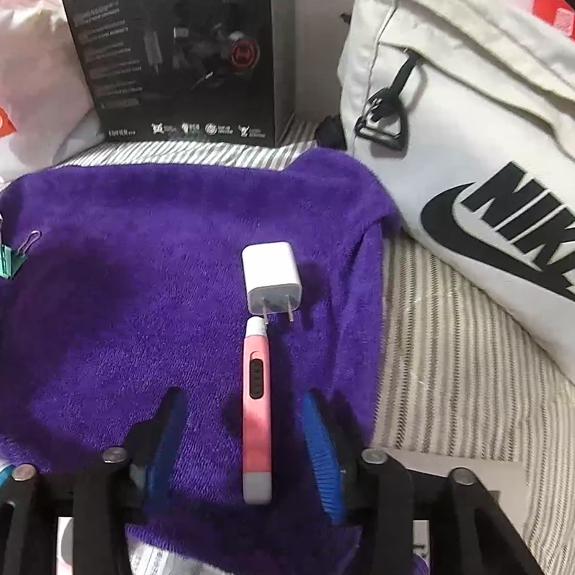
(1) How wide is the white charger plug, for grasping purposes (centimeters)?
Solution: 3 cm
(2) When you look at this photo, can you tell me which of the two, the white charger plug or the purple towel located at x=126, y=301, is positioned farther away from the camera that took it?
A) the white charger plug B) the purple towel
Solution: B
